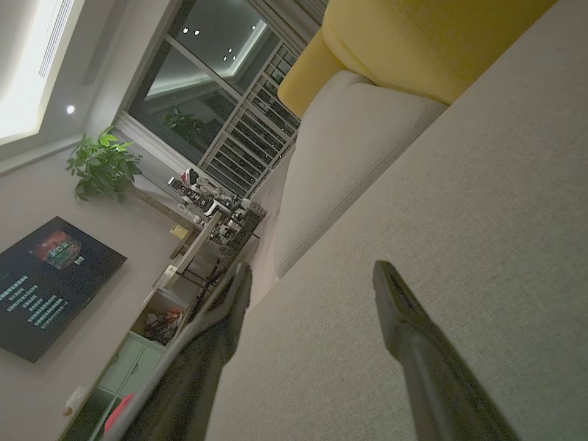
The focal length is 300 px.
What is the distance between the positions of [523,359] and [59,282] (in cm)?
306.7

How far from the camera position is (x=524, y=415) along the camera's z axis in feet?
0.472

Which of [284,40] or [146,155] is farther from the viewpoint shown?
[146,155]

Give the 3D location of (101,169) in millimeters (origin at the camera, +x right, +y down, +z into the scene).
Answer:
(-2069, -550, 3324)

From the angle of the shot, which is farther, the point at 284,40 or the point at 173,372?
the point at 284,40

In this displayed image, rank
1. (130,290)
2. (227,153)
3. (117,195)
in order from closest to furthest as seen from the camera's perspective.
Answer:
1. (130,290)
2. (117,195)
3. (227,153)

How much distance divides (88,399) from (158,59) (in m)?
3.562

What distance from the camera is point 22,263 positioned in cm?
236.8

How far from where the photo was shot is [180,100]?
3.921 m

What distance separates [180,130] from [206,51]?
3.437ft

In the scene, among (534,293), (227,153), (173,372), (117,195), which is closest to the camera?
(173,372)

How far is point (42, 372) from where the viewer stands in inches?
80.58

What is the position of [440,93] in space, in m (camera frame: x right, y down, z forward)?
(0.295, -0.256, 0.597)

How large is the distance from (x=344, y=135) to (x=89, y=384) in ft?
8.233

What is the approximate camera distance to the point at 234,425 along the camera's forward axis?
0.364 metres

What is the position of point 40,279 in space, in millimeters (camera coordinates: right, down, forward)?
(-1961, 458, 2376)

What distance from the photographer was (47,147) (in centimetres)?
330.2

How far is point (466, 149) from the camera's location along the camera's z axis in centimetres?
30.1

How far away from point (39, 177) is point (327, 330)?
3.786 meters

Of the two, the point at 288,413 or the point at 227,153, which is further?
the point at 227,153

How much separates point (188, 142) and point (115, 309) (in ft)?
7.763

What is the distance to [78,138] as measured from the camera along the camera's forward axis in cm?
362.6

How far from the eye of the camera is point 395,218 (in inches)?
12.99
